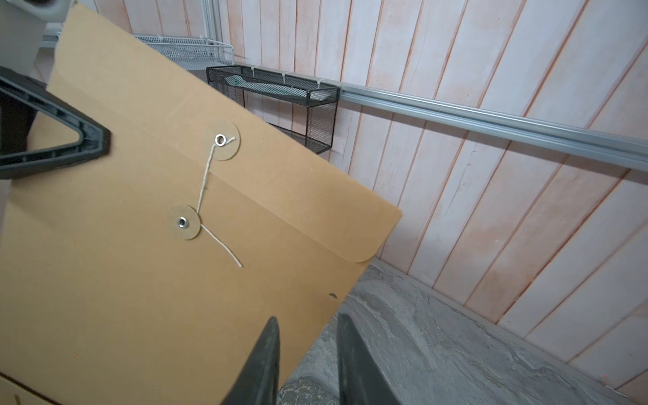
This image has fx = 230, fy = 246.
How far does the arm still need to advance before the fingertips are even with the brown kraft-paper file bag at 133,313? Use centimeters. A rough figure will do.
Still 6 cm.

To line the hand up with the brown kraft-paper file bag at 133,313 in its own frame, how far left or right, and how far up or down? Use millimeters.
It's 137 mm left and 63 mm down in the gripper's frame.

